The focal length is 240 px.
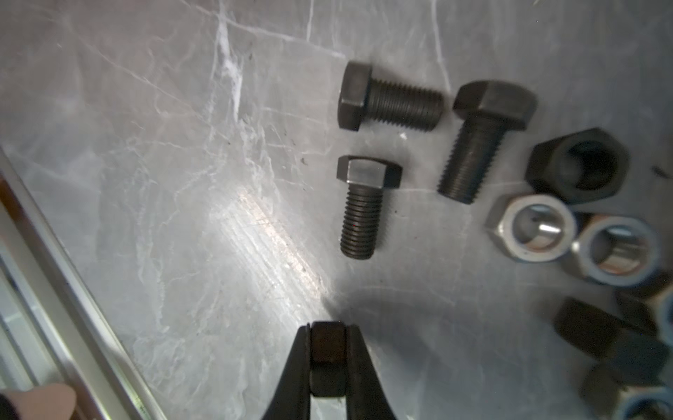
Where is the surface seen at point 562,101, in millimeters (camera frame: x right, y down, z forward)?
(93, -38, 94)

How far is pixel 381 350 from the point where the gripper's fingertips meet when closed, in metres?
0.035

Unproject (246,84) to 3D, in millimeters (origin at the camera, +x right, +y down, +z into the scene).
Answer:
(-43, -59, 125)

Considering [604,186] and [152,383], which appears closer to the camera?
[604,186]

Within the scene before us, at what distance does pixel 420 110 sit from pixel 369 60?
0.124ft

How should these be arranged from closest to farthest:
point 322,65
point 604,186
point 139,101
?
1. point 604,186
2. point 322,65
3. point 139,101

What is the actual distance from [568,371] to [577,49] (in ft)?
0.396

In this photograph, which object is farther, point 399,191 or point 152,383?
point 152,383

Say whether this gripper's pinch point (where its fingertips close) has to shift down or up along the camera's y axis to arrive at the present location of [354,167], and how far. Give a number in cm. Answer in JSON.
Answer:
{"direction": "up", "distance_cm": 6.3}

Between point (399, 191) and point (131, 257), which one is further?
point (131, 257)

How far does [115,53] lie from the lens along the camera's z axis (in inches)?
5.69

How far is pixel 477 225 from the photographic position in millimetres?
101

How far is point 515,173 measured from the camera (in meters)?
0.098

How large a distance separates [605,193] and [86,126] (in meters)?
0.264

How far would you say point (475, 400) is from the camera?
0.103 metres

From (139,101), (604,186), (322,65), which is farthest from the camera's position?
(139,101)

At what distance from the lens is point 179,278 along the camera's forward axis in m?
0.138

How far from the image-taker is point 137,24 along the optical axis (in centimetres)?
14.0

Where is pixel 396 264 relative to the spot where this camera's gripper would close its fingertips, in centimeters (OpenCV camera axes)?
(3.3, -2.4, 1.5)

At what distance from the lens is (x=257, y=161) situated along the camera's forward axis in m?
0.125

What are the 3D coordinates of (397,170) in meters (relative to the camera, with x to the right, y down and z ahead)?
(0.027, -0.012, 0.092)

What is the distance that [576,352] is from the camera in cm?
9.5

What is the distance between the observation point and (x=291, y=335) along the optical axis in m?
0.123

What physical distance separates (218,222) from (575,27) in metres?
0.179

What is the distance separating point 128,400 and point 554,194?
0.273m

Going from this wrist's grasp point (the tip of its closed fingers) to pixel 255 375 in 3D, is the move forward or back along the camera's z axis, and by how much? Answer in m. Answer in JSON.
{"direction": "forward", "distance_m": 0.034}

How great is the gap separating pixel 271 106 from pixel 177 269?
0.103m
